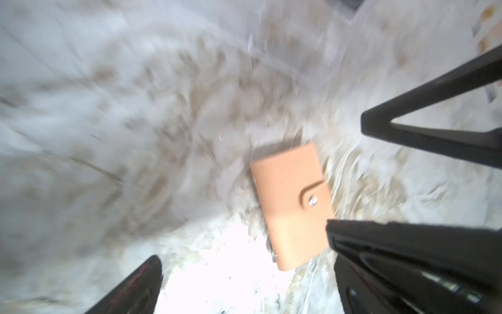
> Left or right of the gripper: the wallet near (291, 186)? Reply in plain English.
The wallet near (291, 186) lies to the gripper's right.
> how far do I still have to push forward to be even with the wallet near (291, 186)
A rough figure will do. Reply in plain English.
The forward distance from the fingertips along the gripper's pointing direction to the wallet near (291, 186) is 8 cm.
